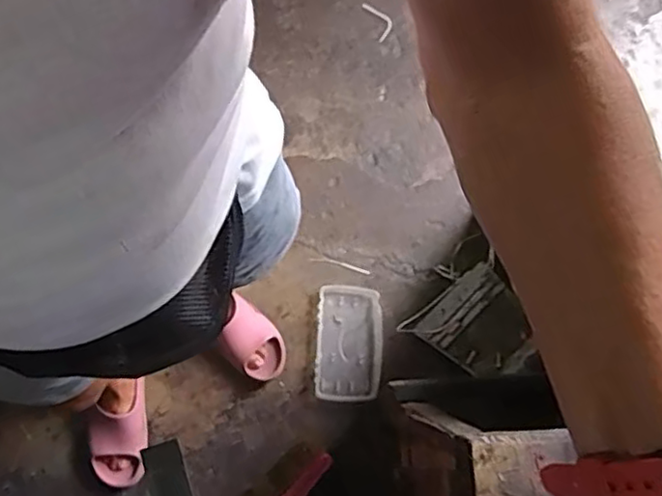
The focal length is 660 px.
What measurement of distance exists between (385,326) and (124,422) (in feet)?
1.993

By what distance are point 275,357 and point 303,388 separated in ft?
0.301

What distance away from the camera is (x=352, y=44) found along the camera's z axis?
170.7 cm

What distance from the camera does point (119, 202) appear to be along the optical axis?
32.1 cm

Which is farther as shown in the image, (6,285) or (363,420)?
(363,420)

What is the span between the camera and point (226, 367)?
1422mm

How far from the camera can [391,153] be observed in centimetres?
162.5

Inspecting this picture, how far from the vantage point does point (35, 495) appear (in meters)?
1.302

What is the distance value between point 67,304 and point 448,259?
1263mm

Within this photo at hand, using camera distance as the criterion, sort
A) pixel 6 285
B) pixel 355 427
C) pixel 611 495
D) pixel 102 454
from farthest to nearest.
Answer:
pixel 355 427 > pixel 102 454 > pixel 6 285 > pixel 611 495

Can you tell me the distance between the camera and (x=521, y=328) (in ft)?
4.886

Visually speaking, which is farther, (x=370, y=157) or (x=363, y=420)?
(x=370, y=157)

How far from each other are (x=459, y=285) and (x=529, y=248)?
1.246 meters

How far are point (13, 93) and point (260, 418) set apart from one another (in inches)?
49.25

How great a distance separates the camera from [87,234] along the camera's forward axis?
323 millimetres

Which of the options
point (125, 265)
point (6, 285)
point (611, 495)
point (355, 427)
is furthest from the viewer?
point (355, 427)

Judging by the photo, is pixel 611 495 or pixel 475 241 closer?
pixel 611 495

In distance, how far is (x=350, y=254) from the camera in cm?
153.2

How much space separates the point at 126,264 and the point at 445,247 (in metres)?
1.263

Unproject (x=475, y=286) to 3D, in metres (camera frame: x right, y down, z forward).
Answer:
(0.322, 0.090, 1.530)

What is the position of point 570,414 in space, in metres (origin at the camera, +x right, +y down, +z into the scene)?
(0.107, 0.076, 0.308)

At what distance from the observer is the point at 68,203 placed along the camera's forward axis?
0.974ft

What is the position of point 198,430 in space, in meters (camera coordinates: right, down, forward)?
(-0.286, 0.395, 1.365)
